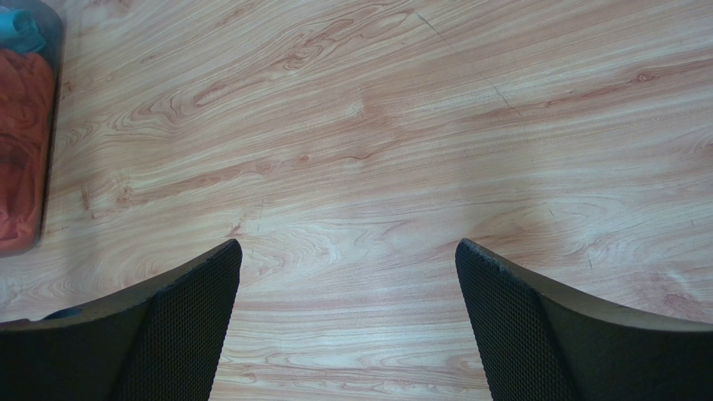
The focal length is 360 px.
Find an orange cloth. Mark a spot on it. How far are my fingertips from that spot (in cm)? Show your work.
Where the fingertips would meet: at (350, 240), depth ≈ 14.9 cm
Orange cloth: at (25, 71), depth ≈ 51.3 cm
Forward = object depth - fingertip depth = 51.3 - 14.9 = 36.4 cm
Right of the fingertips ≈ -47.0 cm
Down from the fingertips ≈ -20.2 cm
Straight-line distance = sqrt(forward^2 + right^2 + down^2) = sqrt(36.4^2 + (-47.0)^2 + (-20.2)^2) = 62.8 cm
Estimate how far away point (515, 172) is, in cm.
26.0
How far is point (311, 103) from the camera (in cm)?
34.2
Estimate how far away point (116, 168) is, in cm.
47.2
